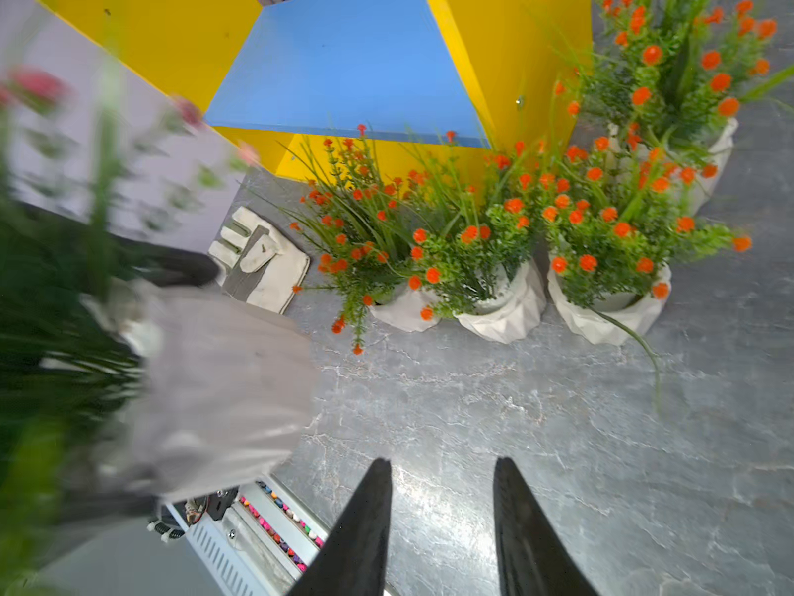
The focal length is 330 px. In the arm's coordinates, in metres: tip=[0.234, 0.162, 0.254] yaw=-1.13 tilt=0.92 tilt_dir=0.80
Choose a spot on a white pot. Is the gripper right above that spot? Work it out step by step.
White pot: at (636, 315)
Where the gripper would land: (553, 447)
Offset right in the image ≈ 0.075 m
Offset up in the image ≈ 0.084 m
Image right, in the arm's axes = (cos(yaw), sin(yaw)) = (cos(-1.13), sin(-1.13)) = (0.427, -0.904)
Image up, in the arm's axes = (-sin(yaw), cos(yaw)) = (0.904, 0.427)
Move = offset right * image right + offset up * image up = 0.075 * (0.427, -0.904) + 0.084 * (0.904, 0.427) = (0.108, -0.032) m
New position = tip + move = (0.234, 0.162) + (0.108, -0.032) = (0.342, 0.130) m
Length of the move = sqrt(0.108^2 + (-0.032)^2) = 0.113 m
Lined up (within 0.02 m)? 0.113 >= 0.02, so no
